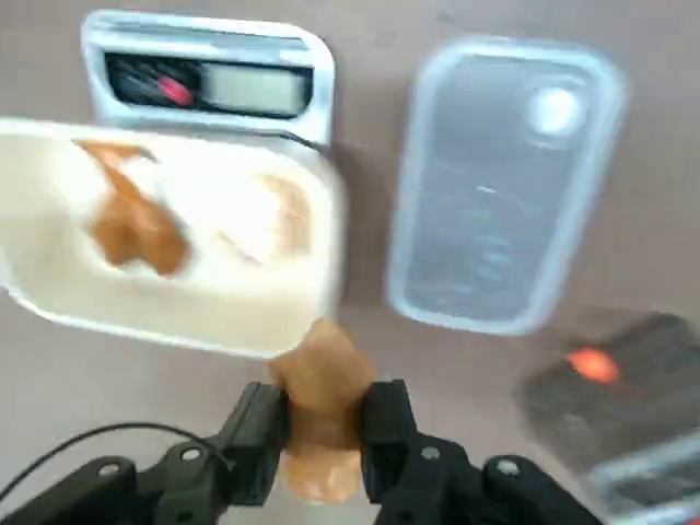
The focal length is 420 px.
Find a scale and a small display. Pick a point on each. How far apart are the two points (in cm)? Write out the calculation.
Scale: pixel (161, 70), depth ≈ 25.3 cm
Small display: pixel (256, 90), depth ≈ 25.0 cm
Gap across the image ≈ 6.0 cm
Depth gap = 25.3 - 25.0 = 0.3 cm
Straight-line distance = sqrt(gap across the image^2 + depth gap^2) = sqrt(6.0^2 + 0.3^2) = 6.0 cm
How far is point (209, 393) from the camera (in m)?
0.40
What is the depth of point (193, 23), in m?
0.25
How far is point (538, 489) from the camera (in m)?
0.09
